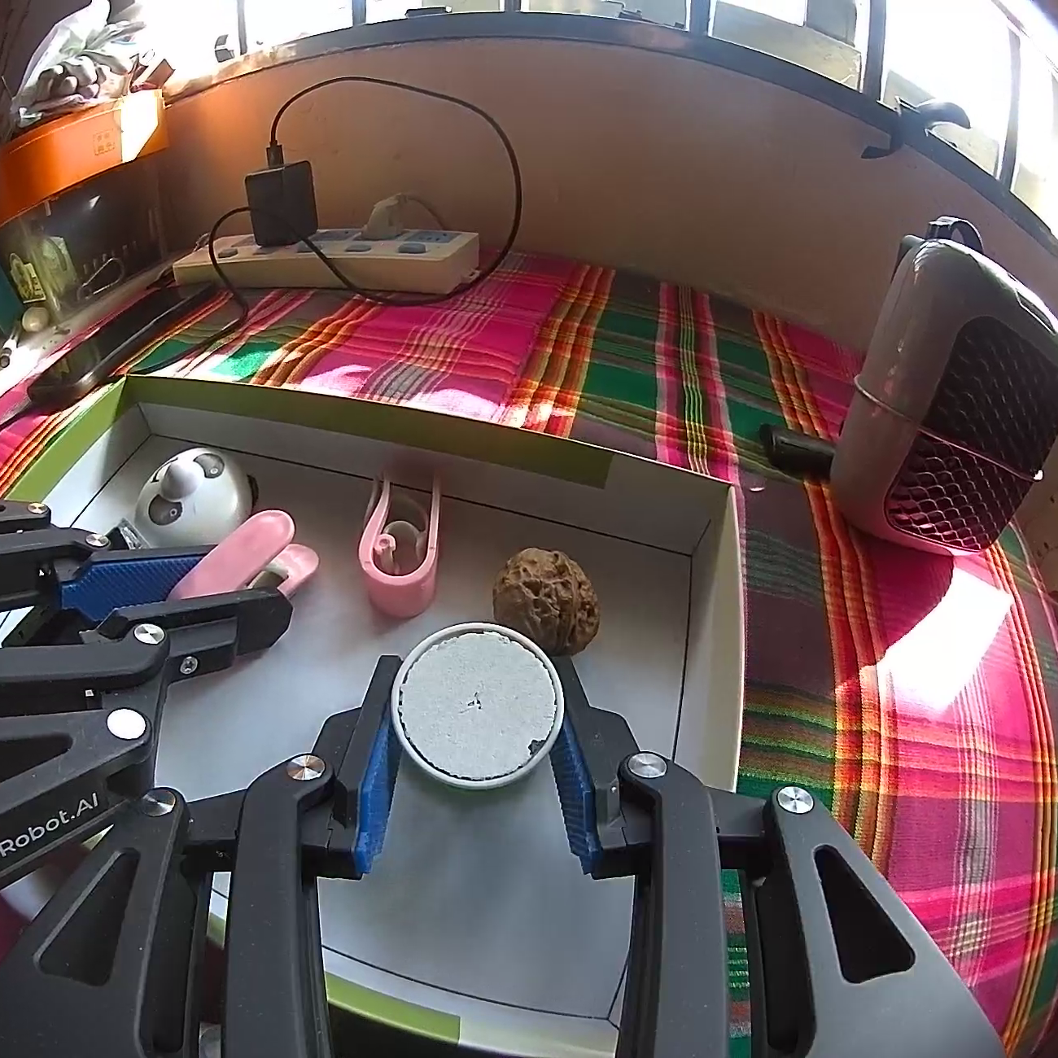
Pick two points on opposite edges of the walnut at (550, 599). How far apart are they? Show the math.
Real size ≈ 2.9 cm
Edges: (501, 569), (598, 629)
Size in the image = √((598 − 501)² + (629 − 569)²) = 114 px
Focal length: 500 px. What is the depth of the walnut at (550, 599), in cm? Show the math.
Distance = focal length × real size ÷ size in the image = 500 × 2.9 ÷ 114 = 12.7 cm
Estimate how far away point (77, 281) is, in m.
0.340
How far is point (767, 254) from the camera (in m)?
0.287
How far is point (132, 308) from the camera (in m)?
0.301
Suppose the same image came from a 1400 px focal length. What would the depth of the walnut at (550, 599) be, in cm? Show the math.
Distance = focal length × real size ÷ size in the image = 1400 × 2.9 ÷ 114 = 35.6 cm
